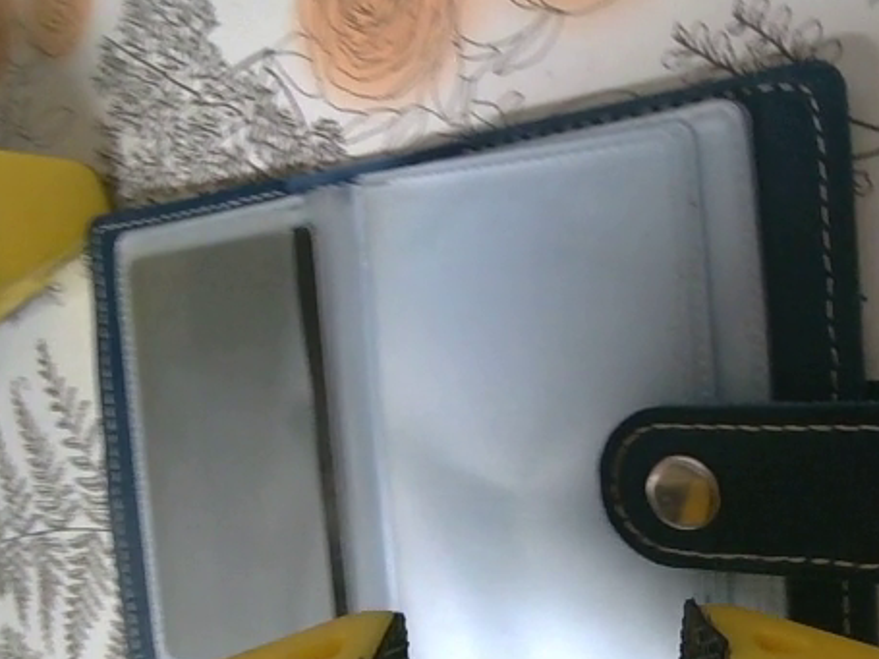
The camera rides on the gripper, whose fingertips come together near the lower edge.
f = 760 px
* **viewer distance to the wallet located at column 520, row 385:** 11.9 centimetres.
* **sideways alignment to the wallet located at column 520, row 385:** Left 0.3 centimetres.
